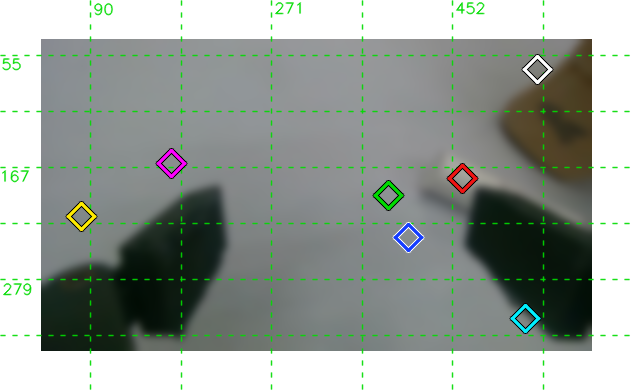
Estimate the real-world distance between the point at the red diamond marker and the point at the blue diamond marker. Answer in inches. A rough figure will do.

About 2 inches.

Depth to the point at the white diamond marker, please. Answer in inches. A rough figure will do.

The depth is 12 inches.

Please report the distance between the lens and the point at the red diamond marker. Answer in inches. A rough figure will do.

Estimated at 6 inches.

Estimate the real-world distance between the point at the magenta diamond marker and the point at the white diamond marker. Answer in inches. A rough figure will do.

~14 inches

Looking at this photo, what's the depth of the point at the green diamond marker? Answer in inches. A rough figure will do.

7 inches or so.

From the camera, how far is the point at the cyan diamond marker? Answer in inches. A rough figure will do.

Looks like 6 inches.

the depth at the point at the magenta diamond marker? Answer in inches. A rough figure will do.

Approximately 6 inches.

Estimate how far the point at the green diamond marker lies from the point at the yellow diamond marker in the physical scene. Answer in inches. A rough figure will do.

My estimate is 6 inches.

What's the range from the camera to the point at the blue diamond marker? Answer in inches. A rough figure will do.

It's about 6 inches away.

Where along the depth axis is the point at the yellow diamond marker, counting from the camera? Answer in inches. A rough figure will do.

Depth: 5 inches.

